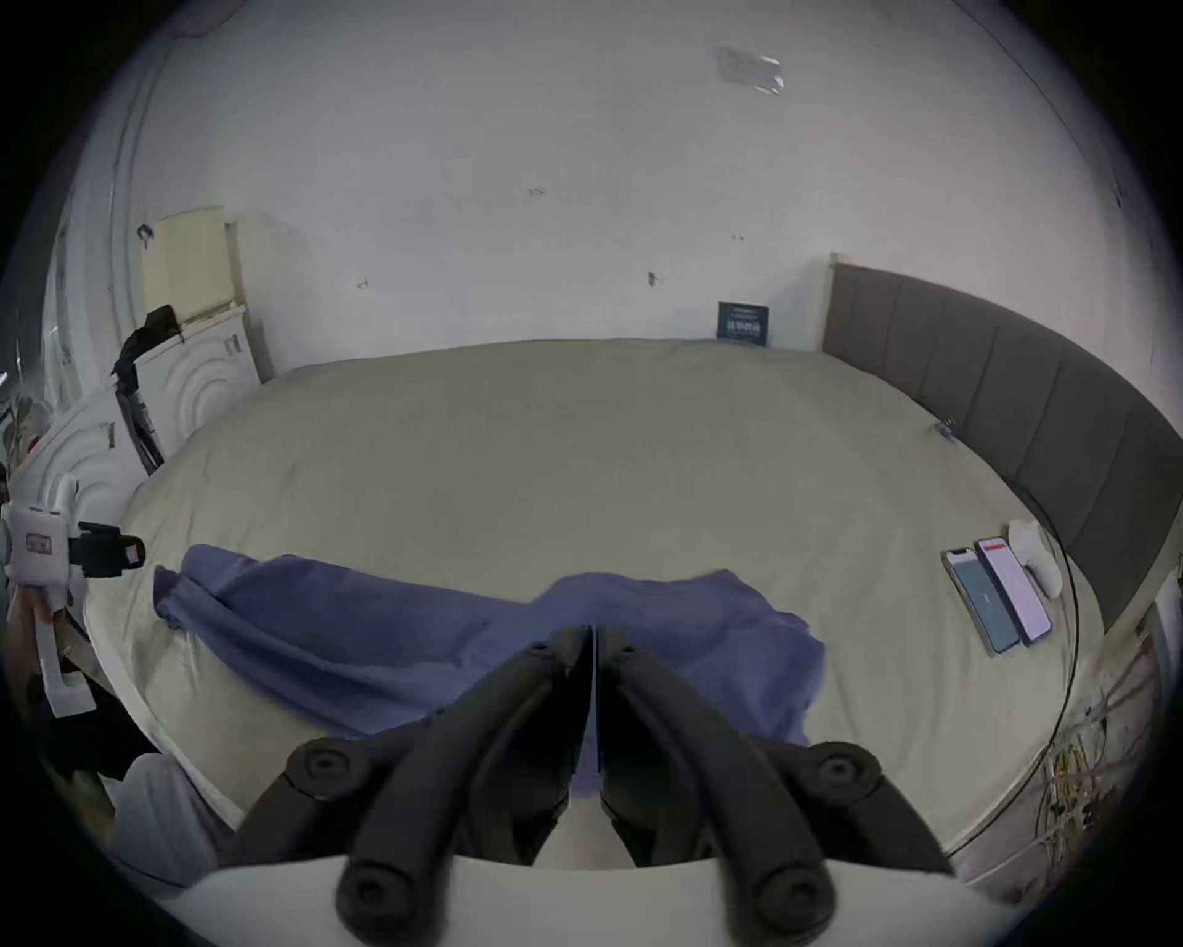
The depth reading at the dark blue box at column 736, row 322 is 39.5 inches.
